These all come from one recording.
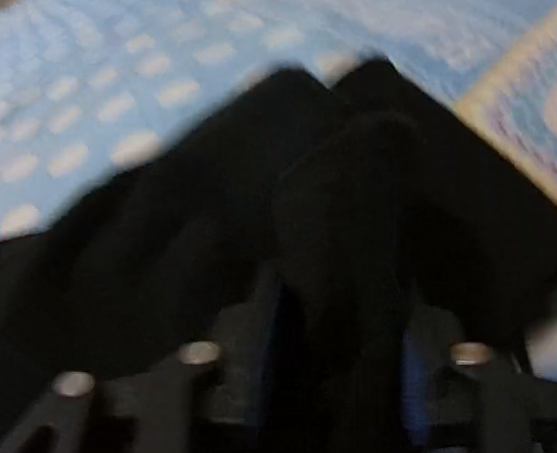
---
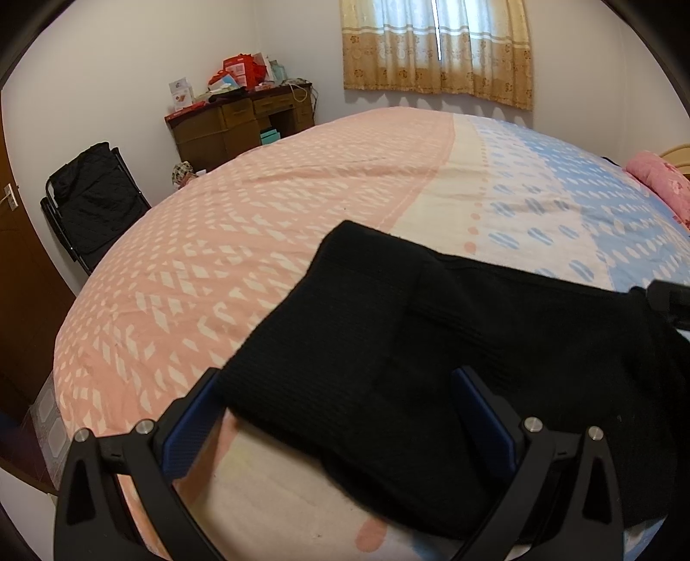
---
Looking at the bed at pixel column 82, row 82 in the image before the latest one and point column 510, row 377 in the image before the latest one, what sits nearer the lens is point column 510, row 377 in the image before the latest one.
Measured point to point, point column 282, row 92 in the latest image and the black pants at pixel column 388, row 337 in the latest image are two hundred twenty-seven centimetres apart.
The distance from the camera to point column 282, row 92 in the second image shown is one hundred sixty-two centimetres.
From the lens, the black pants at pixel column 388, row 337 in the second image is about eleven centimetres away.
